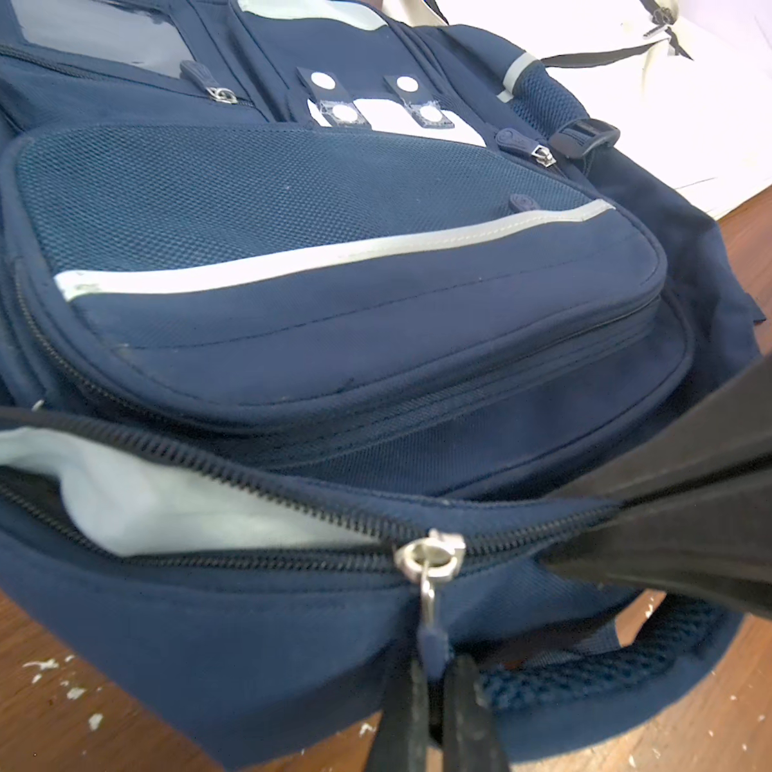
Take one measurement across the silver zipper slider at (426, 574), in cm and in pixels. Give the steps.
Actual size ≈ 1.0 cm
Opposite edges: (394, 560), (444, 582)
Size in the image = √((444 - 394)² + (582 - 560)²) = 55 px
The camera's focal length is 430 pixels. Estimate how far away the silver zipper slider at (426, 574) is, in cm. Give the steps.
Distance from the camera = focal length · actual size / size in the image = 430 · 1.0 / 55 = 7.8 cm
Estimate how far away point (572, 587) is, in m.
0.109
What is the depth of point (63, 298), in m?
0.107
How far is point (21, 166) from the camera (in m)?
0.128
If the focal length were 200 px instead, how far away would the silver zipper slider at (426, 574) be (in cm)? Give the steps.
Distance from the camera = focal length · actual size / size in the image = 200 · 1.0 / 55 = 3.6 cm
